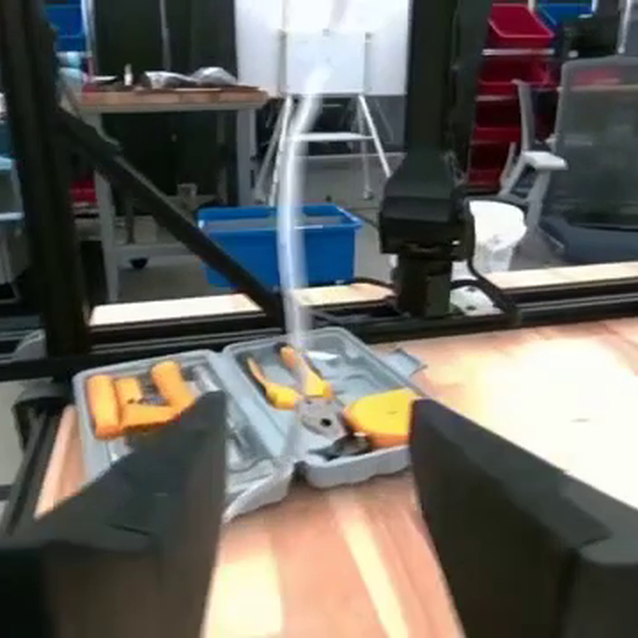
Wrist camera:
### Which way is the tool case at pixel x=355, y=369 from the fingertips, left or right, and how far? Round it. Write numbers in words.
six centimetres to the right

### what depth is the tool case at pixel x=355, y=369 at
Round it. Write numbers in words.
forty-nine centimetres

